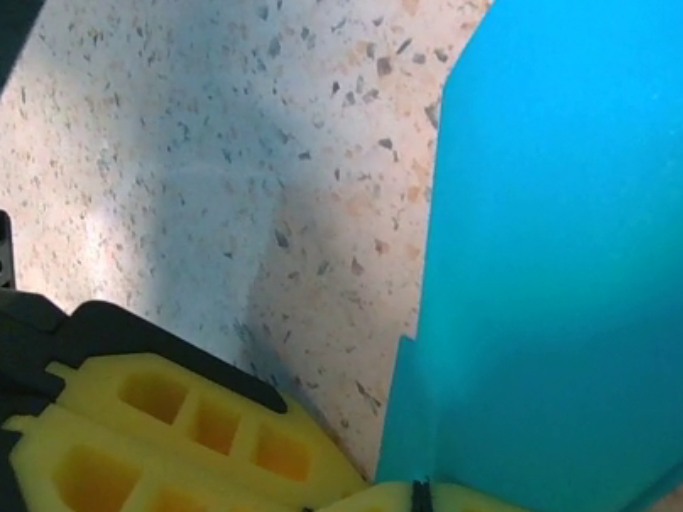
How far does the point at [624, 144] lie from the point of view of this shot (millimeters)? Close to 69mm.
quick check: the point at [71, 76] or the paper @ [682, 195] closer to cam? The paper @ [682, 195].
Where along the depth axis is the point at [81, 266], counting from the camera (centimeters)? Roughly 20.8cm.
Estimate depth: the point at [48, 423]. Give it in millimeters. It's 95mm away.
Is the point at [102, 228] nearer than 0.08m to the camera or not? no
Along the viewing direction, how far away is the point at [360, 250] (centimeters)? The depth is 11.1cm.
